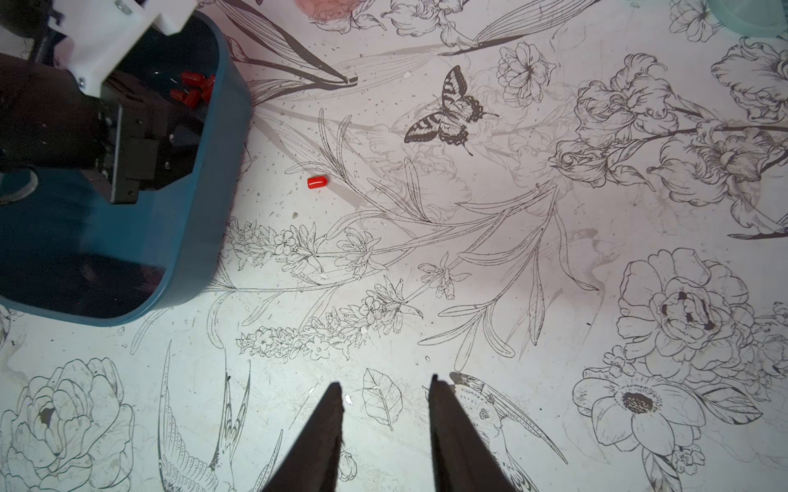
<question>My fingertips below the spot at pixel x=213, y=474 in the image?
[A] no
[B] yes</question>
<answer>[A]</answer>
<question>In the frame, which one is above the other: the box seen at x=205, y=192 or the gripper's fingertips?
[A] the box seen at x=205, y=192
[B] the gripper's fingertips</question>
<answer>[A]</answer>
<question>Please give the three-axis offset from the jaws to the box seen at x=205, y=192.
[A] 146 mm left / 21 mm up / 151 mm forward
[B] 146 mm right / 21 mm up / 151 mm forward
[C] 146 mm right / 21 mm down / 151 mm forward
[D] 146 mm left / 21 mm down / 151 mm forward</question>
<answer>[A]</answer>
